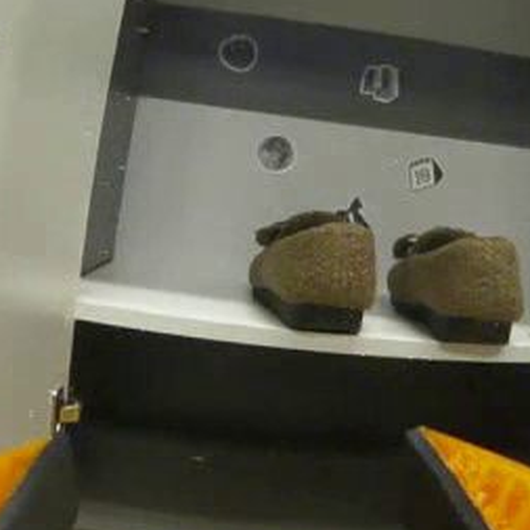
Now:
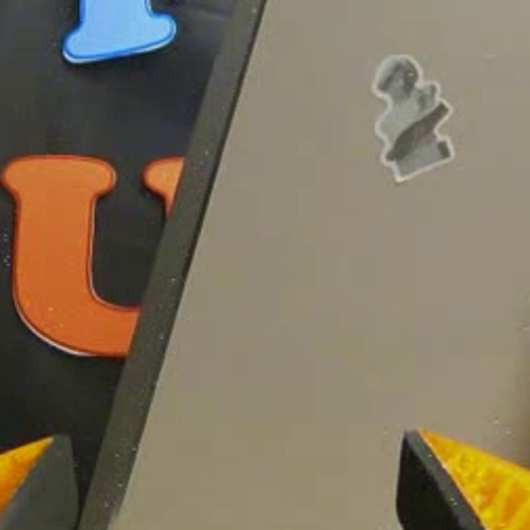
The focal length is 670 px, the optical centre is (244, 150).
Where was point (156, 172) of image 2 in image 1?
hidden
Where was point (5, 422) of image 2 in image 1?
out of view
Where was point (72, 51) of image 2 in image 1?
out of view
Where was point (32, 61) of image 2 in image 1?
out of view
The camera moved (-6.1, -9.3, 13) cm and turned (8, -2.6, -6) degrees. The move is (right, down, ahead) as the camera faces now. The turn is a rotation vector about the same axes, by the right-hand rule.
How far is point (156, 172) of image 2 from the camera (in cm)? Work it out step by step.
Same point in image 1: hidden, so can't triangulate
Depth by eye ≈ 84.4 cm
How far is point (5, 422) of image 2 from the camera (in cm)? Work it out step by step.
Same point in image 1: out of view, so can't triangulate
Depth by eye ≈ 73.8 cm
